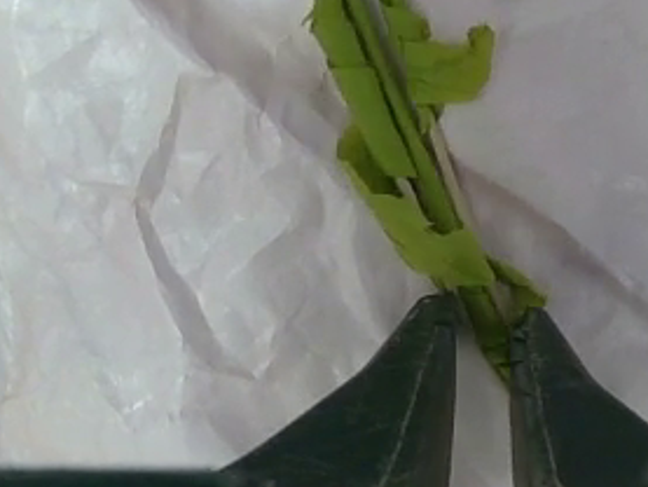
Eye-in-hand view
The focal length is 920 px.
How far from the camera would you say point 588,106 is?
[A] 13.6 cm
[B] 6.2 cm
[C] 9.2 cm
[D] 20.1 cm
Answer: [A] 13.6 cm
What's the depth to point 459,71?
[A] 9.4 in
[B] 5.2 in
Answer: [B] 5.2 in
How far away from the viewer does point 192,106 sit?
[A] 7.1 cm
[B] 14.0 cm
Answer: [B] 14.0 cm
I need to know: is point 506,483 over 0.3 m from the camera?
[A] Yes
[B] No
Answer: [B] No
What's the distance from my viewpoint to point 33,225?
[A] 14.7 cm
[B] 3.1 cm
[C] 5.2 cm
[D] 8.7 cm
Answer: [A] 14.7 cm
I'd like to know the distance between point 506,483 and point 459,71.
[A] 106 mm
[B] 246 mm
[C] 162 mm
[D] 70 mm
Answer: [D] 70 mm
